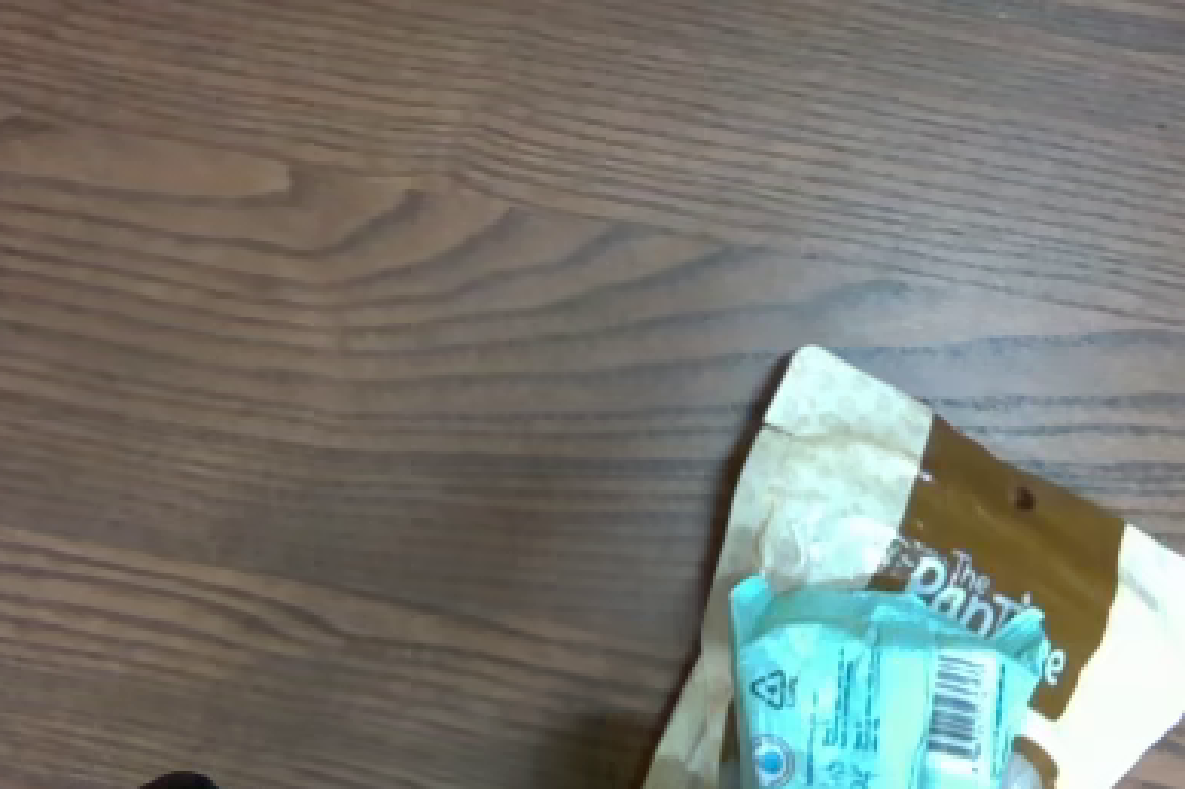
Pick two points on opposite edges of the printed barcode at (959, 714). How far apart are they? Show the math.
Actual span ≈ 2.4 cm
Edge pixels: (953, 757), (968, 658)
Apparent span = √((968 - 953)² + (757 - 658)²) = 100 px
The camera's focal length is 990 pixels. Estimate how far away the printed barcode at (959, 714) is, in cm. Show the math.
Depth = focal length · actual span / apparent span = 990 · 2.4 / 100 = 23.8 cm
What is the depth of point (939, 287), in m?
0.30
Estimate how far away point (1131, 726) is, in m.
0.29
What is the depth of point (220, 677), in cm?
29.8
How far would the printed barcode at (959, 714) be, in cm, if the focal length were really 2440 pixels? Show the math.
Depth = focal length · actual span / apparent span = 2440 · 2.4 / 100 = 58.6 cm
